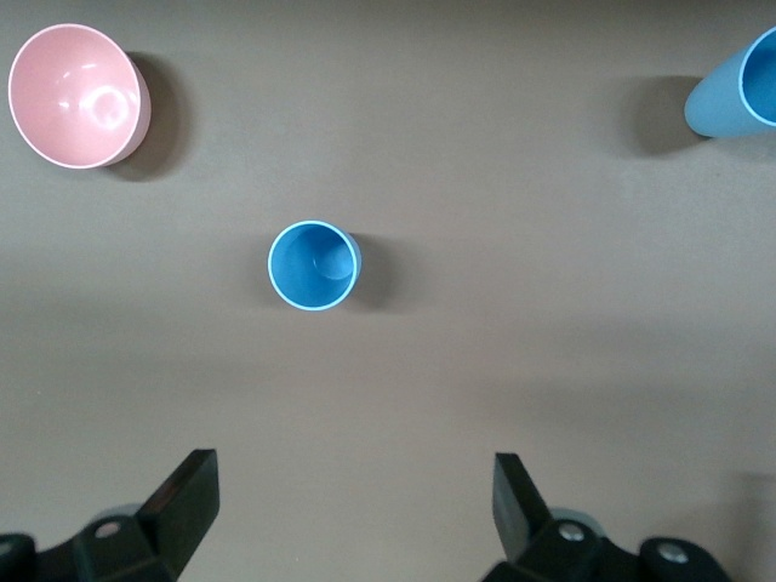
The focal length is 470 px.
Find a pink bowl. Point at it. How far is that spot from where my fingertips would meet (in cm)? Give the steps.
Where the fingertips would meet: pixel (360, 463), depth ≈ 16.4 cm
Pink bowl: pixel (75, 93), depth ≈ 49.4 cm
Ahead = object depth − fingertip depth = 49.4 − 16.4 = 33.0 cm
Right of the fingertips ≈ -32.4 cm
Down from the fingertips ≈ -27.1 cm
Total distance = √(ahead² + right² + down²) = √(33.0² + (-32.4)² + (-27.1)²) = 53.6 cm
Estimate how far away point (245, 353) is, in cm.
53.8
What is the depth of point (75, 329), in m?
0.551
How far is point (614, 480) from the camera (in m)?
0.527
